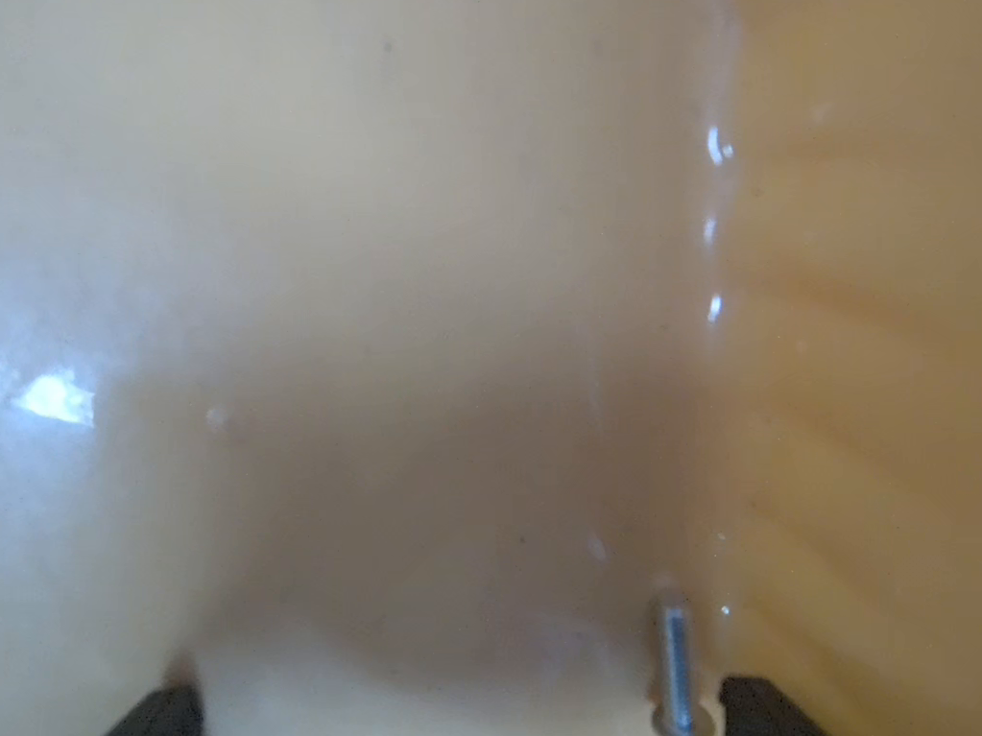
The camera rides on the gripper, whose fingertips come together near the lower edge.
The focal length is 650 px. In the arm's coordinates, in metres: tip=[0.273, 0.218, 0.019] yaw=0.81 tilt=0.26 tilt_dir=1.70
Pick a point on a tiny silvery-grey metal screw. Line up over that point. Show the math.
Tiny silvery-grey metal screw: pixel (685, 725)
Spot straight below the gripper: (450, 690)
Error right in the picture ≈ 0.041 m
Error up in the picture ≈ -0.012 m
Picture right, in the arm's axes = (cos(yaw), sin(yaw)) = (cos(0.81), sin(0.81)) = (0.689, 0.724)
Picture up, in the arm's axes = (-sin(yaw), cos(yaw)) = (-0.724, 0.689)
Move = error right × picture right + error up × picture up = 0.041 × (0.689, 0.724) + (-0.012) × (-0.724, 0.689) = (0.037, 0.021) m
Target = tip + move = (0.273, 0.218) + (0.037, 0.021) = (0.310, 0.239) m
Distance to move = √(0.037² + 0.021²) = 0.043 m
Lined up to begin with (within 0.02 m)? 0.043 ≥ 0.02, so no
